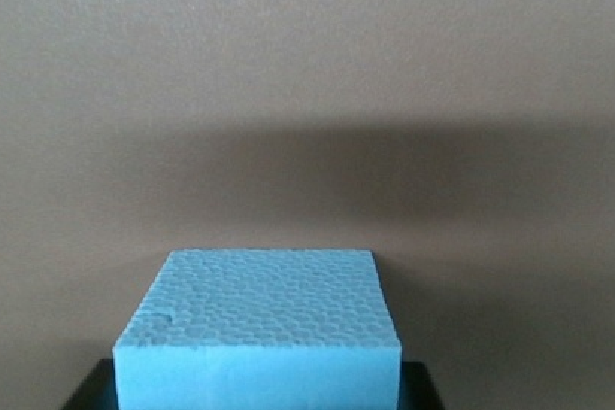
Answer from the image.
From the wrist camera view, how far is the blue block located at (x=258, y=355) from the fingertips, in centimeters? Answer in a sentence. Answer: The straight-line distance between the gripper tips and the blue block located at (x=258, y=355) is 4.9 centimeters.
